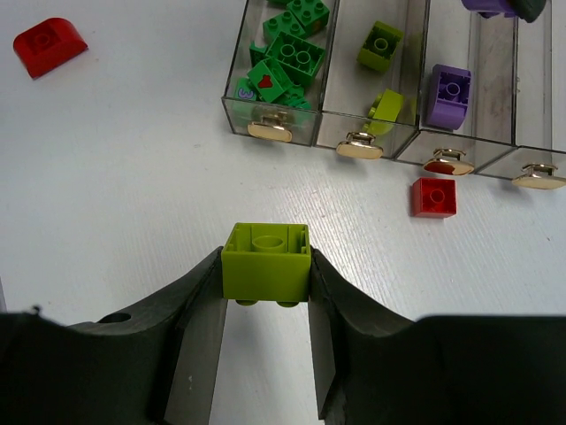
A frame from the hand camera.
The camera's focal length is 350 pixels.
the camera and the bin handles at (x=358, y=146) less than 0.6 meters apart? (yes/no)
Yes
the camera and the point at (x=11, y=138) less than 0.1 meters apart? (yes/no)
No
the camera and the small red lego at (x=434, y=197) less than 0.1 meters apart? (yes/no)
No
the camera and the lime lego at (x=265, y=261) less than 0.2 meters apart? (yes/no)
Yes
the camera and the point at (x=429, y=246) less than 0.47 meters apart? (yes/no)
Yes
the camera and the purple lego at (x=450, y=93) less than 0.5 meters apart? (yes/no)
Yes
